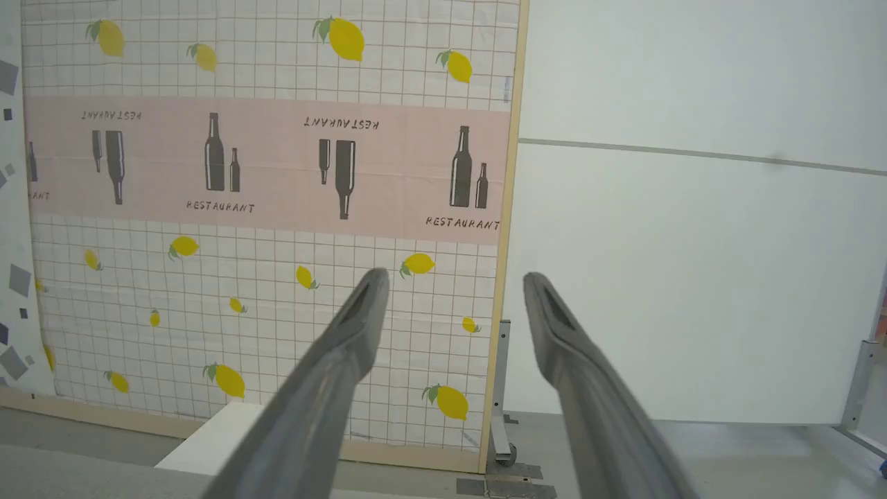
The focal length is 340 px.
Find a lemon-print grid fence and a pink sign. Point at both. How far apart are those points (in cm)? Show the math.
Lemon-print grid fence: pixel (100, 303), depth ≈ 88.5 cm
Pink sign: pixel (296, 165), depth ≈ 80.9 cm
Offset in the image plane ≈ 67.2 cm
Depth offset = 88.5 − 80.9 = 7.6 cm
Total distance = √(offset in the image plane² + depth offset²) = √(67.2² + 7.6²) = 67.6 cm
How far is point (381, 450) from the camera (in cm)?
89.1
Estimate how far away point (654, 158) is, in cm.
93.8
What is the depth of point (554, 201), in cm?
96.4
